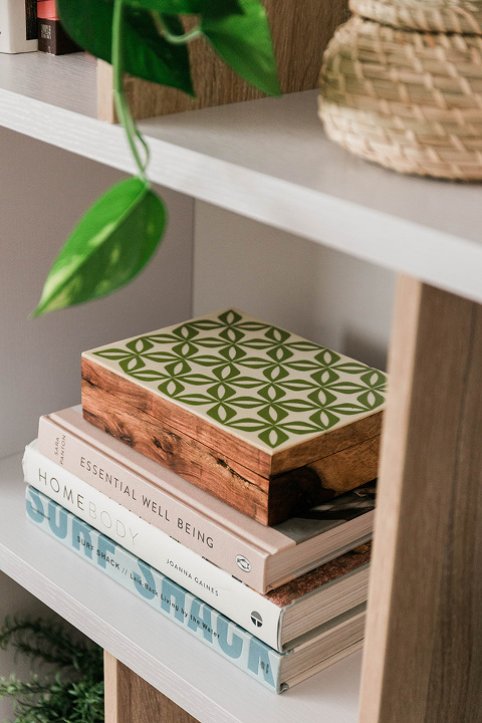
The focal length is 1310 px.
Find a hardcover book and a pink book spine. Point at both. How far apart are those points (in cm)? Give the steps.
Hardcover book: pixel (201, 572), depth: about 100.9 cm
Pink book spine: pixel (151, 501), depth: about 104.0 cm
Gap in the image plane: about 6.6 cm
Depth gap = 104.0 - 100.9 = 3.1 cm
Total distance = sqrt(gap in the image plane^2 + depth gap^2) = sqrt(6.6^2 + 3.1^2) = 7.3 cm
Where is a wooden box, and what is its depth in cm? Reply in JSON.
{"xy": [242, 412], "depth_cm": 102.1}
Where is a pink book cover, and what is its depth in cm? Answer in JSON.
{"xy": [189, 501], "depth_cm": 101.5}
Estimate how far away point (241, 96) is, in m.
0.92
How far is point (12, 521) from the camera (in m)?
1.17
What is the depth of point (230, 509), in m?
1.00
